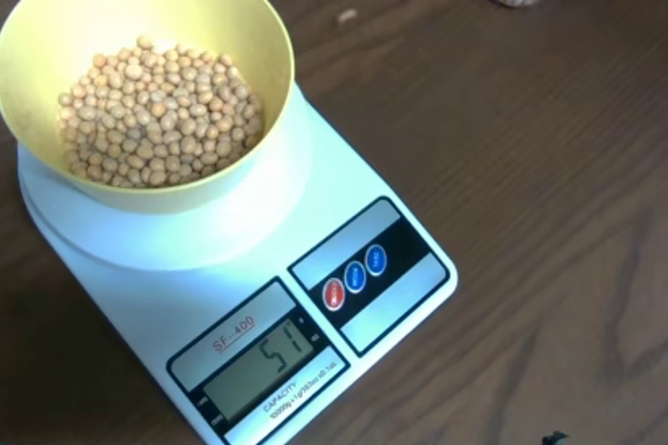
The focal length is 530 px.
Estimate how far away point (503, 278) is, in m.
0.291
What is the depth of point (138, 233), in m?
0.239
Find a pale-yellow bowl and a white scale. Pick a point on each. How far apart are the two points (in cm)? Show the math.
Pale-yellow bowl: pixel (57, 31), depth: about 23.1 cm
White scale: pixel (264, 289), depth: about 25.2 cm
Offset across the image: about 14.6 cm
Depth offset = 25.2 - 23.1 = 2.1 cm
Straight-line distance = sqrt(offset across the image^2 + depth offset^2) = sqrt(14.6^2 + 2.1^2) = 14.8 cm
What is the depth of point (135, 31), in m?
0.255
